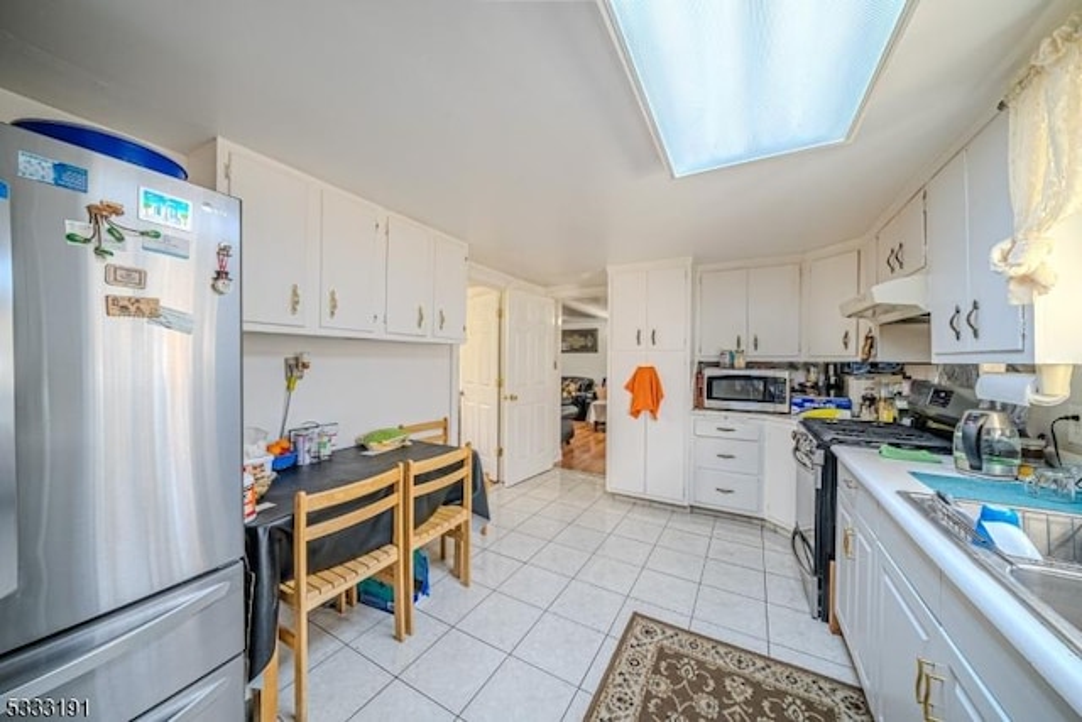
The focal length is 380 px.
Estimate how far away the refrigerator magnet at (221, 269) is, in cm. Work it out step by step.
Endpoints: (227, 243), (219, 295)
True size ≈ 15.0 cm
Apparent size = √((227 − 219)² + (295 − 243)²) = 53 px
Depth = focal length × true size / apparent size = 380 × 15.0 / 53 = 107.5 cm
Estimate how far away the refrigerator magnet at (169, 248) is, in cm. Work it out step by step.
Endpoints: (141, 240), (190, 251)
True size ≈ 13.2 cm
Apparent size = √((190 − 141)² + (251 − 240)²) = 50 px
Depth = focal length × true size / apparent size = 380 × 13.2 / 50 = 100.3 cm
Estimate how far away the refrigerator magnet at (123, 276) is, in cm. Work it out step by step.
Endpoints: (104, 273), (147, 280)
True size ≈ 10.4 cm
Apparent size = √((147 − 104)² + (280 − 273)²) = 44 px
Depth = focal length × true size / apparent size = 380 × 10.4 / 44 = 89.8 cm
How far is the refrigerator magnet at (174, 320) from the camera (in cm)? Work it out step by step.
Endpoints: (150, 319), (193, 331)
True size ≈ 11.7 cm
Apparent size = √((193 − 150)² + (331 − 319)²) = 45 px
Depth = focal length × true size / apparent size = 380 × 11.7 / 45 = 98.8 cm
